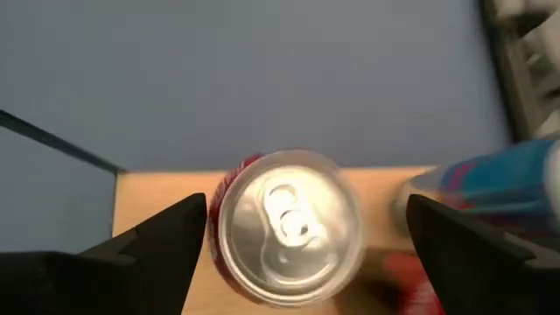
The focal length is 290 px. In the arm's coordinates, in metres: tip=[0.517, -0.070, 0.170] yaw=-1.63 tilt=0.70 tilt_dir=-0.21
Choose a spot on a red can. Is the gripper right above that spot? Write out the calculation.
Red can: at (289, 229)
Spot straight below the gripper: (310, 207)
Gap right in the picture ≈ -0.010 m
Gap up in the picture ≈ -0.009 m
Picture right, in the arm's axes = (cos(yaw), sin(yaw)) = (cos(-1.63), sin(-1.63)) = (-0.059, -0.998)
Picture up, in the arm's axes = (-sin(yaw), cos(yaw)) = (0.998, -0.059)
Move = gap right · picture right + gap up · picture up = -0.010 · (-0.059, -0.998) + (-0.009) · (0.998, -0.059) = (-0.008, 0.011) m
Goal = tip + move = (0.517, -0.070) + (-0.008, 0.011) = (0.509, -0.059) m
Length of the move = √((-0.008)² + 0.011²) = 0.014 m
Lined up (within 0.02 m)? 0.014 < 0.02, so yes
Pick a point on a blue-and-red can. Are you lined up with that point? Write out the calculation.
Blue-and-red can: at (490, 183)
Spot straight below the gripper: (310, 207)
Gap right in the picture ≈ 0.096 m
Gap up in the picture ≈ 0.017 m
Picture right, in the arm's axes = (cos(yaw), sin(yaw)) = (cos(-1.63), sin(-1.63)) = (-0.059, -0.998)
Picture up, in the arm's axes = (-sin(yaw), cos(yaw)) = (0.998, -0.059)
Move = gap right · picture right + gap up · picture up = 0.096 · (-0.059, -0.998) + 0.017 · (0.998, -0.059) = (0.011, -0.097) m
Goal = tip + move = (0.517, -0.070) + (0.011, -0.097) = (0.528, -0.167) m
Length of the move = √(0.011² + (-0.097)²) = 0.098 m
Lined up (within 0.02 m)? 0.098 ≥ 0.02, so no
